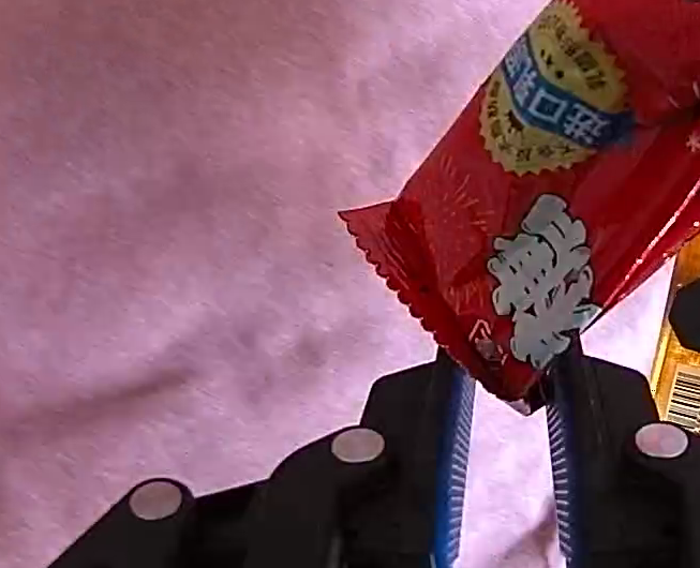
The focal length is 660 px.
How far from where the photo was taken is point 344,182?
0.190 meters

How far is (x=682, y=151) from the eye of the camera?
0.227ft

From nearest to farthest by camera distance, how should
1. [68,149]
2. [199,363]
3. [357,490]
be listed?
[357,490] < [68,149] < [199,363]

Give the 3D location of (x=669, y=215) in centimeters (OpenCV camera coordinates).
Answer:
(3.8, -0.7, 7.2)

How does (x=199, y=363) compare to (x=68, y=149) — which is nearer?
(x=68, y=149)

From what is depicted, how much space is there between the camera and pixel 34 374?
157mm

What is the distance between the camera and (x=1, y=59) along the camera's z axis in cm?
13.8

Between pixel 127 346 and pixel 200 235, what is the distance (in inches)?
1.41

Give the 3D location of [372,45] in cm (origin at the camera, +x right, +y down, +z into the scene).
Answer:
(0.5, -7.0, 18.6)

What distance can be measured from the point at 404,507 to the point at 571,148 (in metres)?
0.051

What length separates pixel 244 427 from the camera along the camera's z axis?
188 millimetres

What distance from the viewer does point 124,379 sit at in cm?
16.9

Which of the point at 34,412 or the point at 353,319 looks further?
the point at 353,319

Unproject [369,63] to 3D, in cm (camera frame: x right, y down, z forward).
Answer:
(0.4, -6.4, 18.6)

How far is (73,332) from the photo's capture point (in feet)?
0.527

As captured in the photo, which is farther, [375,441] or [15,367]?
[15,367]

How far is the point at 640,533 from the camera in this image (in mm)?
67

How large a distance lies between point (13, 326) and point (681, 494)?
0.150 meters

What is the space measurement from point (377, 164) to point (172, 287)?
2.80 inches

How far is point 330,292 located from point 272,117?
53mm

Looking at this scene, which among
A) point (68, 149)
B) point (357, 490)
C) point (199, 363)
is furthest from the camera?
point (199, 363)

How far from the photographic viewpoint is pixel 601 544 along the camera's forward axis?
6.7cm

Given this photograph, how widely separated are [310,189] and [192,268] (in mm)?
41
